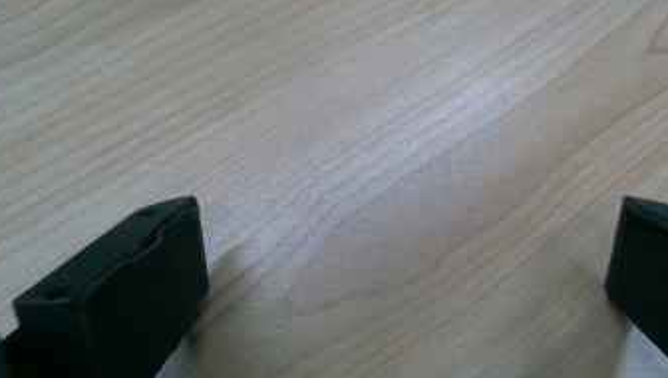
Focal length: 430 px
* **straight-line distance the surface at 279,257 to the surface at 82,50:** 91 mm
* **the surface at 279,257 camera depth:** 103 mm
* **the surface at 456,355 distance from lens:** 90 mm
* **the surface at 82,50 z-depth:** 135 mm
* **depth reading for the surface at 362,345:** 93 mm
